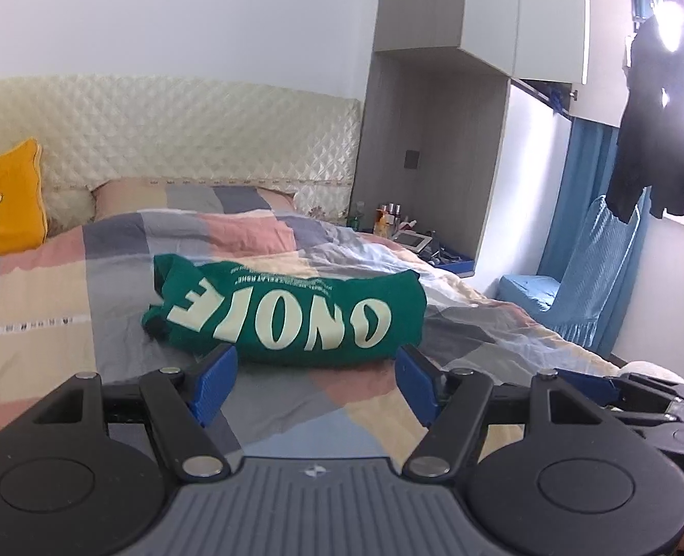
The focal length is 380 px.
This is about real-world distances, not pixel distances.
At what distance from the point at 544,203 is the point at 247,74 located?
157.1 centimetres

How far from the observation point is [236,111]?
1227 mm

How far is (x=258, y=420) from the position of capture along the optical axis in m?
0.479

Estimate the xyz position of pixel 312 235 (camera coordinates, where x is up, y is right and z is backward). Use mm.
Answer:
(126, -88, -1145)

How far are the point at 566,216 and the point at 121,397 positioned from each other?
7.479ft

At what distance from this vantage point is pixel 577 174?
181.9cm

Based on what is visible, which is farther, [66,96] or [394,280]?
[66,96]

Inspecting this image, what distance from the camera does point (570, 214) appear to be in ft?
6.165

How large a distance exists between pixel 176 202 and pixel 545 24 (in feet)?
4.968

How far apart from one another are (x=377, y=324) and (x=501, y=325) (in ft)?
1.186

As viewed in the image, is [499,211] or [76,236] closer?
[76,236]

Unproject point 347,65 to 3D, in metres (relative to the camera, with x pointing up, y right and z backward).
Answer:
(0.900, 0.034, -1.467)

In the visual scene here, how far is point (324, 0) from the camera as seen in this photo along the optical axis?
1.286 meters

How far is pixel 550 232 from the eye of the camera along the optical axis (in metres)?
1.969

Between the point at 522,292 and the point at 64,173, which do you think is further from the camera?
the point at 522,292

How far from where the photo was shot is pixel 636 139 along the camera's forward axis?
100.0 centimetres

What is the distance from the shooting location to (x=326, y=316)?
1.993 feet
